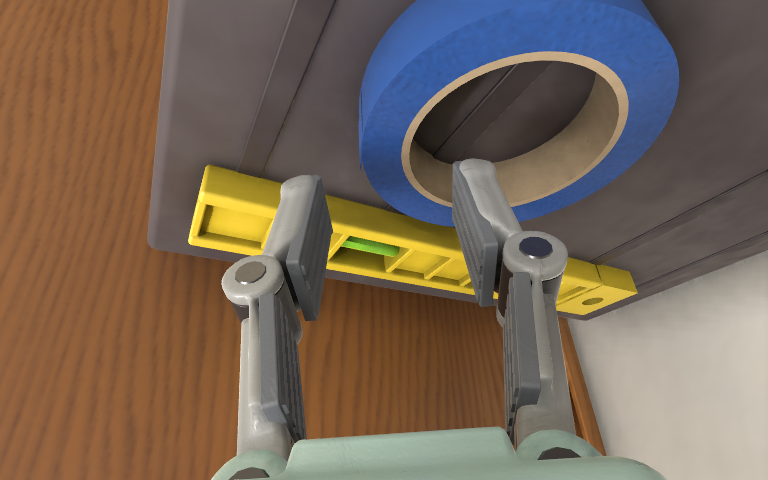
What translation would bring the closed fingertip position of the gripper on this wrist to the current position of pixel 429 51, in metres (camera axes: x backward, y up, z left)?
(0.016, 0.048, -0.011)

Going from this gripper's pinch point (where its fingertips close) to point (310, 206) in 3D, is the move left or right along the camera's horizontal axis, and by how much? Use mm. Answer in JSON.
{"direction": "left", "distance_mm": 25}

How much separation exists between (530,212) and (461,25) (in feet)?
0.35

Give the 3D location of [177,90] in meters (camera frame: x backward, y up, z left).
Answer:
(-0.156, 0.056, 0.078)

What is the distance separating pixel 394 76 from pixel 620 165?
0.10 metres

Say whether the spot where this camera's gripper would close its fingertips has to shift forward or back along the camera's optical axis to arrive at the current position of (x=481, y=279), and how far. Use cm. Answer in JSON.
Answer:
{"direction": "back", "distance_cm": 2.3}

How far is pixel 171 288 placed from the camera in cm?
29.1

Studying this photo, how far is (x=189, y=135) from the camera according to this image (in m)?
0.18

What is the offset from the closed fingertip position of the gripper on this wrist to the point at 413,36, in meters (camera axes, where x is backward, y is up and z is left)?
(0.010, 0.055, -0.007)

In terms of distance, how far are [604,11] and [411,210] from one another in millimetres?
103

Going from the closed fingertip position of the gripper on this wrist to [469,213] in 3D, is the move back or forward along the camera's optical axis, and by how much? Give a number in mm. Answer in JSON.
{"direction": "back", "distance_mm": 18}

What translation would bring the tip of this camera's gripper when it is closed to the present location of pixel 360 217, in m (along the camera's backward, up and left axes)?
(-0.083, 0.005, 0.015)

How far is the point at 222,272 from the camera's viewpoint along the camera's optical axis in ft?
1.03

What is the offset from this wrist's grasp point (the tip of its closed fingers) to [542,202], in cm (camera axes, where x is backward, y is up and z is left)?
(-5.4, 1.1, -7.0)

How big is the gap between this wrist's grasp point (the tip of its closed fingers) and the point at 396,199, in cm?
4.7

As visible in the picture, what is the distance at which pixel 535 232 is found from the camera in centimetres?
10.5

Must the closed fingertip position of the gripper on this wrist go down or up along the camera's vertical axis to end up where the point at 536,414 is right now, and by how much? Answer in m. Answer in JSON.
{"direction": "down", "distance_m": 0.039}

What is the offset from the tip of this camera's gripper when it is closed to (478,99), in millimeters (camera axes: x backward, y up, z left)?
(-32, 51, -36)

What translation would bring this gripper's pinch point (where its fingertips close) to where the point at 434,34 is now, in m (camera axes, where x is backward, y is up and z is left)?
(0.017, 0.053, -0.012)

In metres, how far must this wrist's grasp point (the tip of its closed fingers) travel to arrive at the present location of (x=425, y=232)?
0.10
